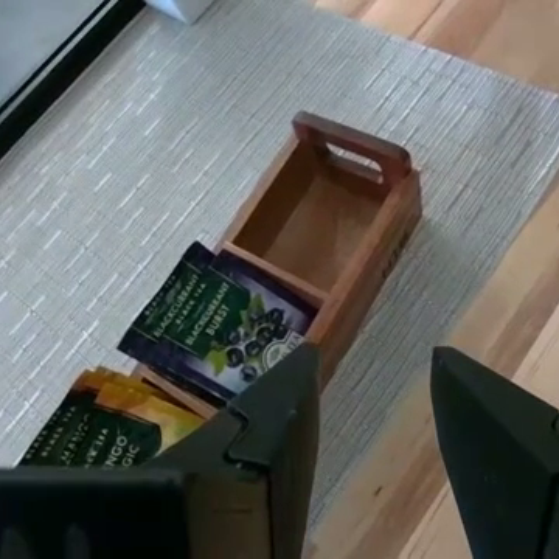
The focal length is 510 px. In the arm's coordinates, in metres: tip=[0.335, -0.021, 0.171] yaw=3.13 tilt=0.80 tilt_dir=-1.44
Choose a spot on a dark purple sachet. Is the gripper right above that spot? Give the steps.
Dark purple sachet: at (215, 317)
Spot straight below the gripper: (407, 457)
Error right in the image ≈ -0.089 m
Error up in the image ≈ 0.062 m
Image right, in the arm's axes = (cos(yaw), sin(yaw)) = (cos(3.13), sin(3.13)) = (-1.000, 0.012)
Image up, in the arm's axes = (-sin(yaw), cos(yaw)) = (-0.012, -1.000)
Move = error right · image right + error up · image up = -0.089 · (-1.000, 0.012) + 0.062 · (-0.012, -1.000) = (0.088, -0.063) m
Target = tip + move = (0.335, -0.021) + (0.088, -0.063) = (0.423, -0.084) m
Distance to move = √(0.088² + (-0.063)²) = 0.108 m
Lined up (within 0.02 m)? 0.108 ≥ 0.02, so no
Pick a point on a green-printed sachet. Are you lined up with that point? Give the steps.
Green-printed sachet: at (104, 432)
Spot straight below the gripper: (407, 457)
Error right in the image ≈ -0.135 m
Error up in the image ≈ 0.007 m
Image right, in the arm's axes = (cos(yaw), sin(yaw)) = (cos(3.13), sin(3.13)) = (-1.000, 0.012)
Image up, in the arm's axes = (-sin(yaw), cos(yaw)) = (-0.012, -1.000)
Move = error right · image right + error up · image up = -0.135 · (-1.000, 0.012) + 0.007 · (-0.012, -1.000) = (0.135, -0.009) m
Target = tip + move = (0.335, -0.021) + (0.135, -0.009) = (0.470, -0.030) m
Distance to move = √(0.135² + (-0.009)²) = 0.135 m
Lined up (within 0.02 m)? 0.135 ≥ 0.02, so no
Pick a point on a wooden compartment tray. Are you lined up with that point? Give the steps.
Wooden compartment tray: at (359, 193)
Spot straight below the gripper: (407, 457)
Error right in the image ≈ -0.020 m
Error up in the image ≈ 0.154 m
Image right, in the arm's axes = (cos(yaw), sin(yaw)) = (cos(3.13), sin(3.13)) = (-1.000, 0.012)
Image up, in the arm's axes = (-sin(yaw), cos(yaw)) = (-0.012, -1.000)
Move = error right · image right + error up · image up = -0.020 · (-1.000, 0.012) + 0.154 · (-0.012, -1.000) = (0.018, -0.154) m
Target = tip + move = (0.335, -0.021) + (0.018, -0.154) = (0.353, -0.175) m
Distance to move = √(0.018² + (-0.154)²) = 0.155 m
Lined up (within 0.02 m)? 0.155 ≥ 0.02, so no
